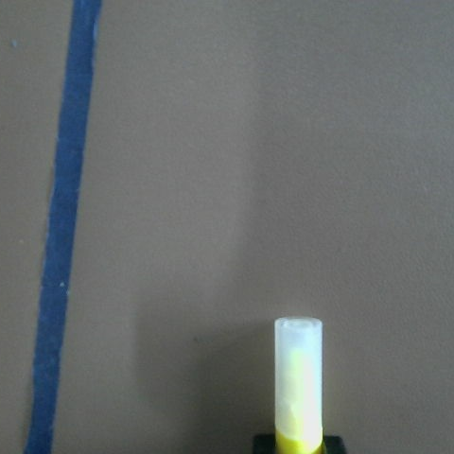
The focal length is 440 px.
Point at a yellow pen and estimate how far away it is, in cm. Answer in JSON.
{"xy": [299, 430], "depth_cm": 12.9}
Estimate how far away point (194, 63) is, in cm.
14.9
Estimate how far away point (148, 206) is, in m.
0.152
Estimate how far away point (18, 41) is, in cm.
15.1
